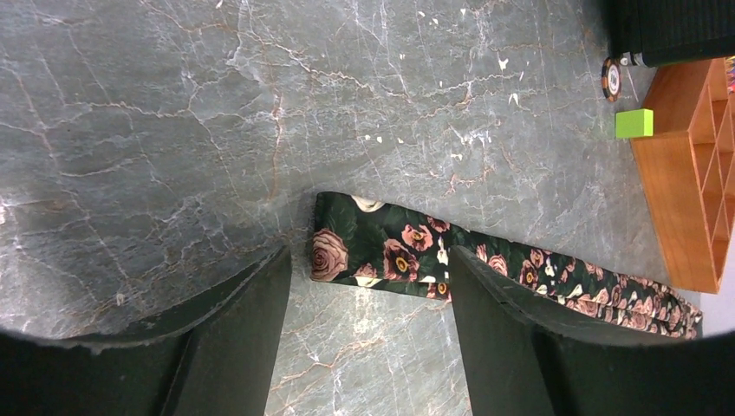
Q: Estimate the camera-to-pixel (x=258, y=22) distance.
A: 5.6 inches.
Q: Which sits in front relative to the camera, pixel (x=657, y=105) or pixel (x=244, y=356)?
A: Pixel (x=244, y=356), by the look of it.
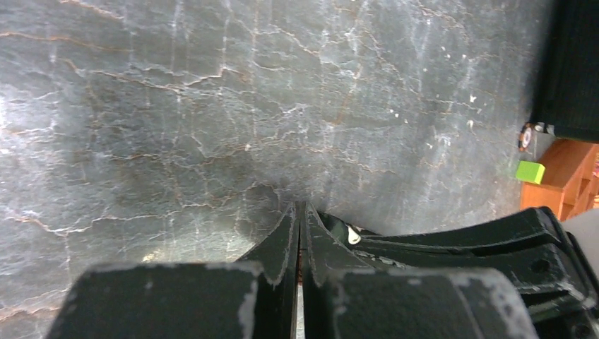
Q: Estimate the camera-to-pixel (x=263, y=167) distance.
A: 6.4 inches.
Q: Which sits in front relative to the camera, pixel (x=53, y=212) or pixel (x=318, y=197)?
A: Pixel (x=53, y=212), by the look of it.
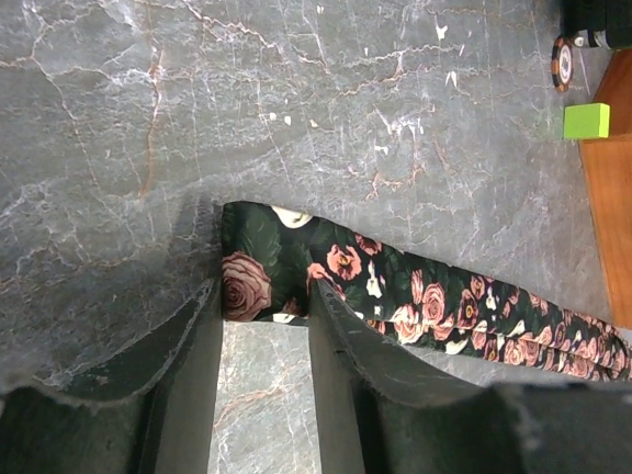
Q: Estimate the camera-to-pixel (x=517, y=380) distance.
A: 13.8 inches.
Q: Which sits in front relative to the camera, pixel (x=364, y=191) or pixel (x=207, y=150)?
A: Pixel (x=207, y=150), by the look of it.
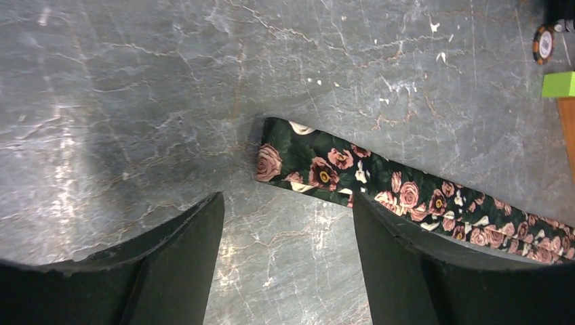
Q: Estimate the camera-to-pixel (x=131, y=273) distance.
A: 2.5 inches.
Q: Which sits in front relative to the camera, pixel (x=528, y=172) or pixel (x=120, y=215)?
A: Pixel (x=120, y=215), by the look of it.
